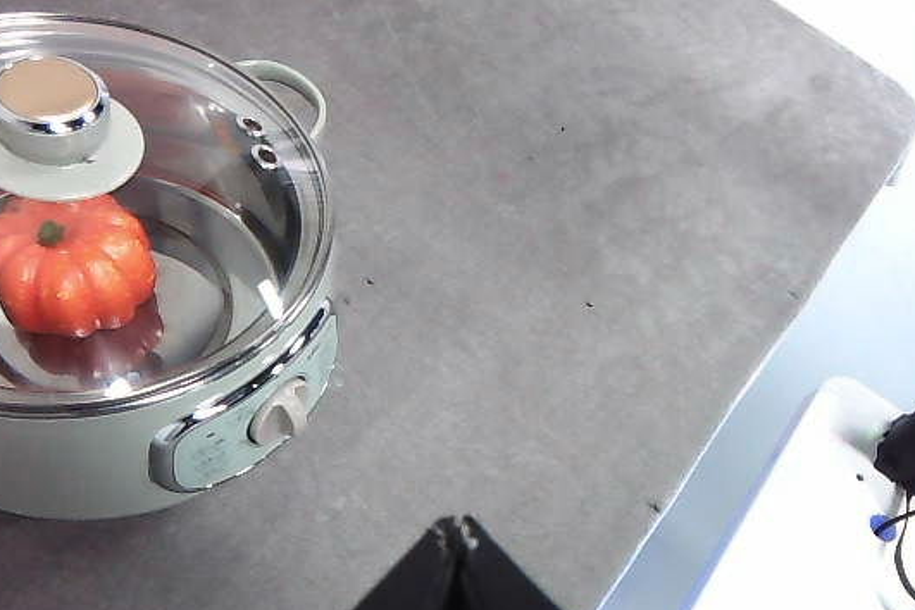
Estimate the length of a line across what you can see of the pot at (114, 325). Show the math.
Real size ≈ 26.6 cm
Edges: (114, 21), (114, 517)
Size in pixels = 517 - 21 = 496 px
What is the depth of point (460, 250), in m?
0.585
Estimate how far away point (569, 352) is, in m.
0.556
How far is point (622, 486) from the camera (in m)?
0.508
